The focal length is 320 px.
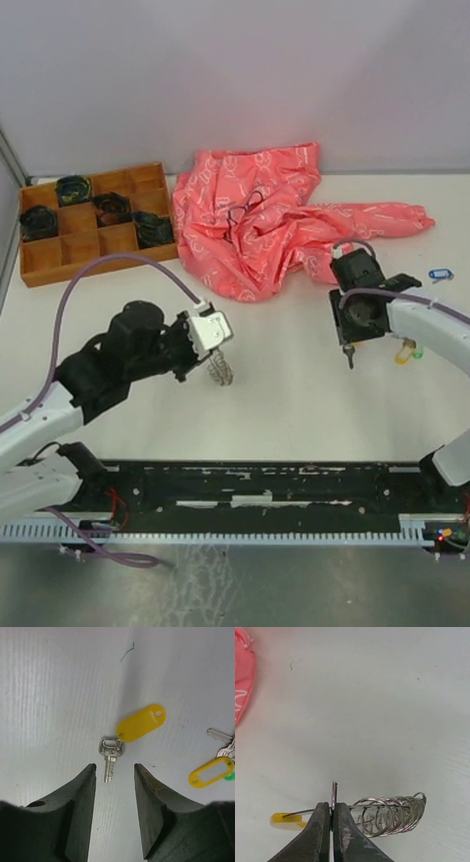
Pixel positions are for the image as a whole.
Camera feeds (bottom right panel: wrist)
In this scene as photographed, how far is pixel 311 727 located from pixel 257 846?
13.1cm

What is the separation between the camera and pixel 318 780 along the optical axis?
1.011 feet

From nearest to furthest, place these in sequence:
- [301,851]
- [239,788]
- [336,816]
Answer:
[301,851] < [336,816] < [239,788]

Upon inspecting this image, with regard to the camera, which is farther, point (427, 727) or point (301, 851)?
point (427, 727)

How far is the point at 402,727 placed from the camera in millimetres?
307

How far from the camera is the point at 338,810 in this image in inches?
5.00

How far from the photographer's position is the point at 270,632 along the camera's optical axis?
36.4 cm

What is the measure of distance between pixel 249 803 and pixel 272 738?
7.2cm

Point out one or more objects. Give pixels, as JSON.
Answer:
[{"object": "keyring", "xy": [393, 814]}]

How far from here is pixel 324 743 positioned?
317mm

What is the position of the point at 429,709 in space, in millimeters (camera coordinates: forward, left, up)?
(306, -73, 33)

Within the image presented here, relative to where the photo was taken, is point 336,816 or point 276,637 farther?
point 276,637

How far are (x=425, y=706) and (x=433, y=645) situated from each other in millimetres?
65

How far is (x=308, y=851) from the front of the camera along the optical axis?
85 mm

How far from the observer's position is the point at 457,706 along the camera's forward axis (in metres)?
0.302

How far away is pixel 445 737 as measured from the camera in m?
0.297

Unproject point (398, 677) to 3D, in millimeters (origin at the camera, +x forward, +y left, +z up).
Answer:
(321, -45, 66)

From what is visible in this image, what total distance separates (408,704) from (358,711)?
0.048 m
